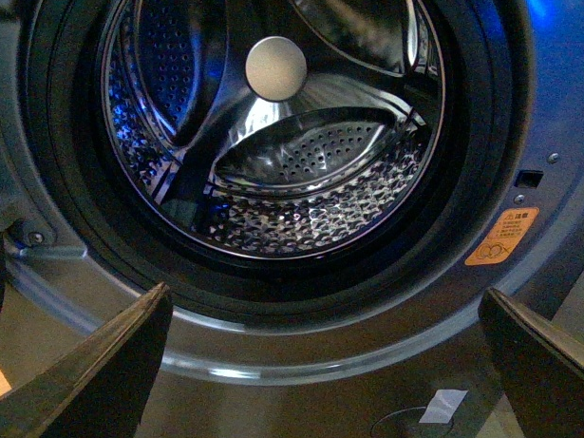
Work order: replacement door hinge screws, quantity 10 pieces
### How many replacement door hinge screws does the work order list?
The work order lists 10 pieces.

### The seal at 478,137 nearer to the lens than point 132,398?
No

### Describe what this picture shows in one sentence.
A gripper's two dark jaws point toward the open front of a washing machine, with its shiny perforated metal drum inside and an orange label to the right of the opening.

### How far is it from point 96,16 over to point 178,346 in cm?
About 30.8 centimeters

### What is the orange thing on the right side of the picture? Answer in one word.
Label

